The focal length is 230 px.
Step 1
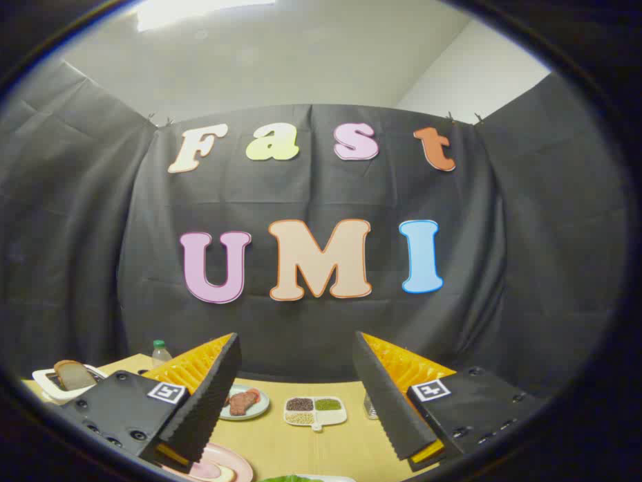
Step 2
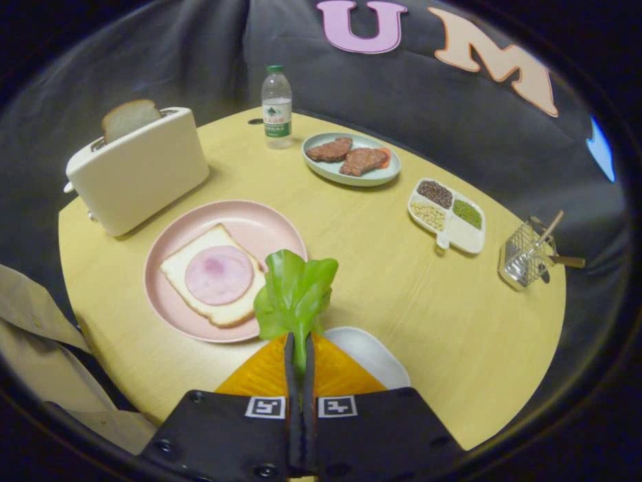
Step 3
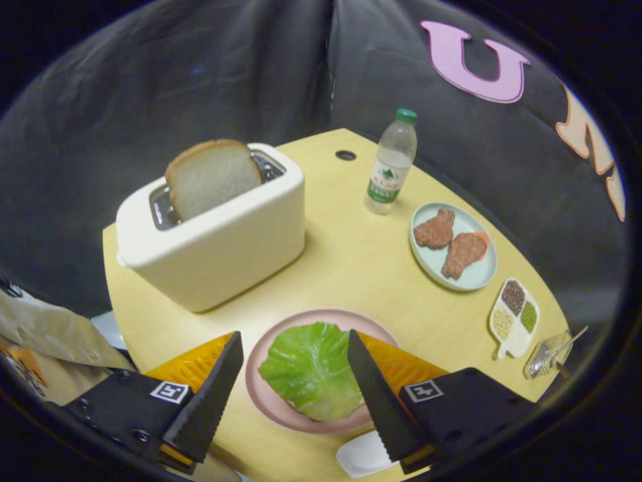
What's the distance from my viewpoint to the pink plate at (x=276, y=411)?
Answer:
202 mm
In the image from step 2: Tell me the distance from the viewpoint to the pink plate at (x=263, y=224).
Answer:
305 mm
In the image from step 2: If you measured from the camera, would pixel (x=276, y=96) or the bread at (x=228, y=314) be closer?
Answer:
The bread at (x=228, y=314)
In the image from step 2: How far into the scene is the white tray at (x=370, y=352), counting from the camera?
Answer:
225 mm
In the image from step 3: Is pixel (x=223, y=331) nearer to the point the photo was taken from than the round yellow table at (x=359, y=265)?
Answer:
Yes
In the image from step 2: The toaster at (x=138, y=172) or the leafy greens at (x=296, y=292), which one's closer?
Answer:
The leafy greens
